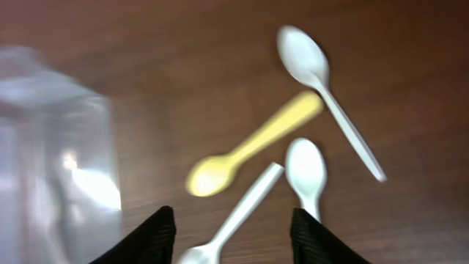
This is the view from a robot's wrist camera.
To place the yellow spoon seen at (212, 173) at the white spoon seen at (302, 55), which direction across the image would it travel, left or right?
right
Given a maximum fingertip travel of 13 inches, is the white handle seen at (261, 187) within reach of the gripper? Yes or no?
yes
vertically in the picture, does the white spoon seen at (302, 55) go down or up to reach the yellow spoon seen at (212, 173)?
down
